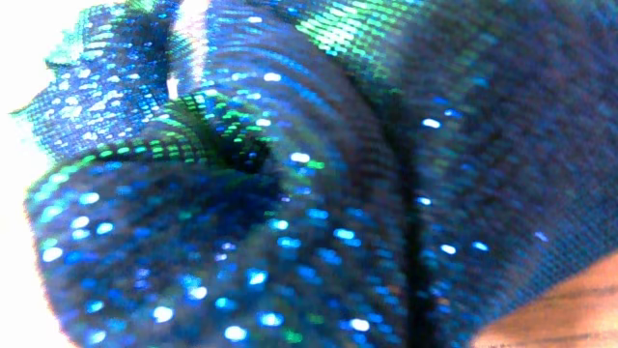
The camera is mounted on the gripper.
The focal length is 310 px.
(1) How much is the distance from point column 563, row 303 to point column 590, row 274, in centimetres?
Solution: 1.0 centimetres
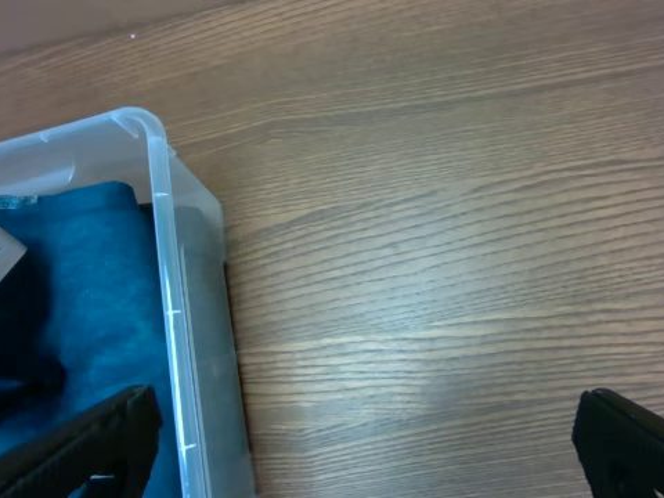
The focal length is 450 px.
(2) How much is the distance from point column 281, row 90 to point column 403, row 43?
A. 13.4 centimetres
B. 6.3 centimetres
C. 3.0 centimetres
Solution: A. 13.4 centimetres
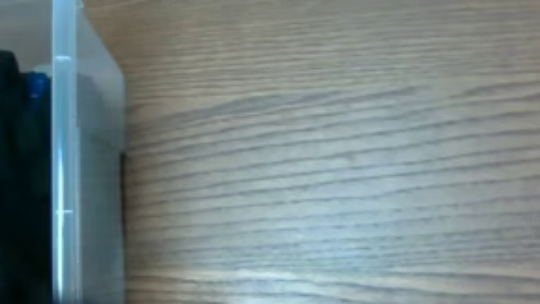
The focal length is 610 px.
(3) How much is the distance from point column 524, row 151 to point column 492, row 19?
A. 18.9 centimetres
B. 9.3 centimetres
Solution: B. 9.3 centimetres
